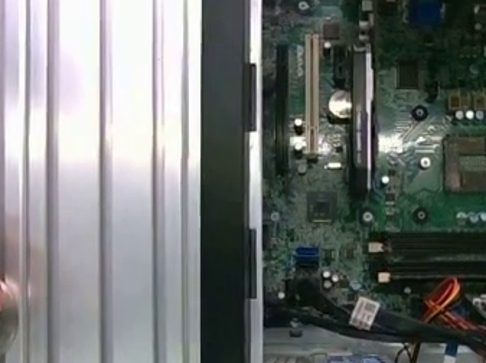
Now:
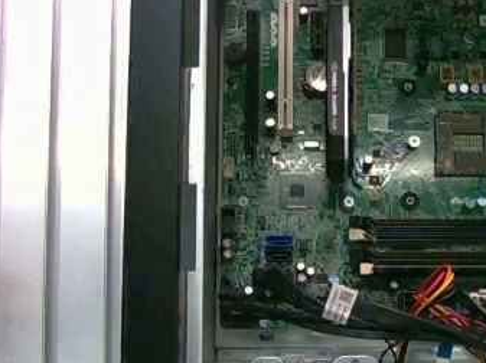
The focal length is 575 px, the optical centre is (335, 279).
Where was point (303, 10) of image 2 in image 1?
[327, 44]
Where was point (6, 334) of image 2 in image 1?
[67, 332]
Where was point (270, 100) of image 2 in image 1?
[298, 126]
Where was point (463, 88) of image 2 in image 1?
[469, 114]
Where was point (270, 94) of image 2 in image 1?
[298, 121]
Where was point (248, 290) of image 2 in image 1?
[281, 295]
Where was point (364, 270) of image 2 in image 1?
[381, 278]
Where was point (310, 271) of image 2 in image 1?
[335, 278]
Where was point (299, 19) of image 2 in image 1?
[323, 51]
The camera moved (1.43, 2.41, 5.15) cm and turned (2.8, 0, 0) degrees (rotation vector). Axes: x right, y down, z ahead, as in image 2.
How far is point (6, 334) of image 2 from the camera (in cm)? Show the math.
Same point in image 1: (67, 332)
Lens distortion: small
Corrected for the turn = (67, 332) rotated by (-2.8, 0, 0) degrees = (65, 360)
Disparity in x = 65 - 6 = 59 px
Pixels from centre = 65 - 335 = -270 px
Depth = (focal length · move right - pixels from centre · move ahead) / disparity = (575 · 1.43 - (-270) · 5.15) / 59 = (822.25 - (-1390.5)) / 59 = 2212.75 / 59 = 37.5 cm
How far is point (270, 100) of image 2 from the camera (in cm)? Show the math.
Same point in image 1: (298, 126)
Lens distortion: small
Corrected for the turn = (298, 126) rotated by (-2.8, 0, 0) degrees = (298, 156)
Disparity in y = 156 - 100 = 56 px
Pixels from centre = 156 - 279 = -123 px
Depth = (focal length · move down - pixels from centre · move ahead) / disparity = (575 · 2.41 - (-123) · 5.15) / 56 = (1385.75 - (-633.45)) / 56 = 2019.2 / 56 = 36.1 cm
